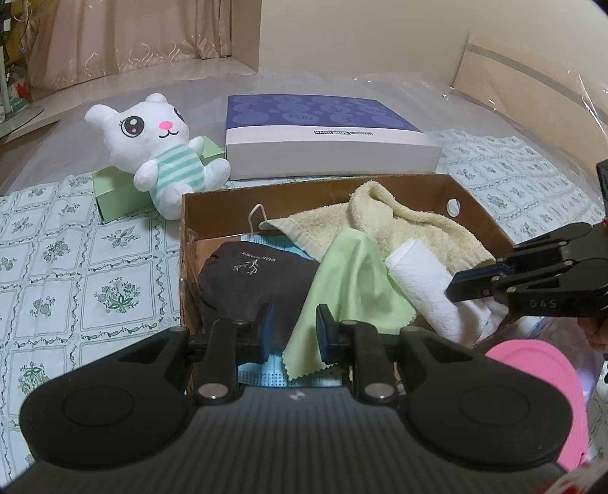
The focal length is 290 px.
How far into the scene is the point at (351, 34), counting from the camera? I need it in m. 1.02 m
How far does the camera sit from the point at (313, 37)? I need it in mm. 986 mm
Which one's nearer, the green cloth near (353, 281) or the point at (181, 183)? The green cloth near (353, 281)
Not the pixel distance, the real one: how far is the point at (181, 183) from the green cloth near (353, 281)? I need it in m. 0.21 m
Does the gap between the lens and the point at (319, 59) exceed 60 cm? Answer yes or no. Yes
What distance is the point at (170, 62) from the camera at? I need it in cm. 136 cm
